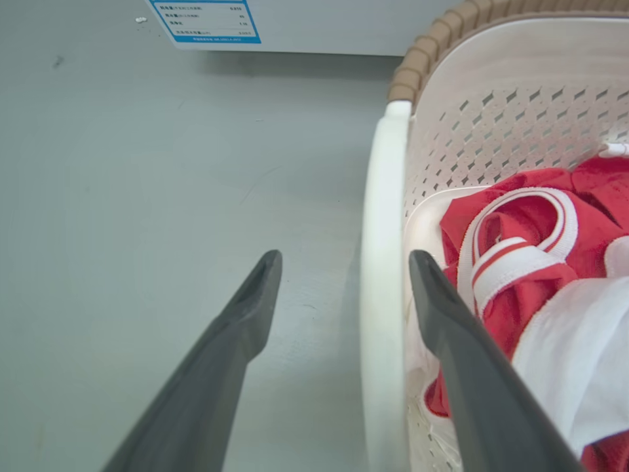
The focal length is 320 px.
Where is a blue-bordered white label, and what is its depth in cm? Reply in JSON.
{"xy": [210, 20], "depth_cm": 22.3}
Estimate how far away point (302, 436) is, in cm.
21.4
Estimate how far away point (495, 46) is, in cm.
13.9
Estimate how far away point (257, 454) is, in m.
0.22
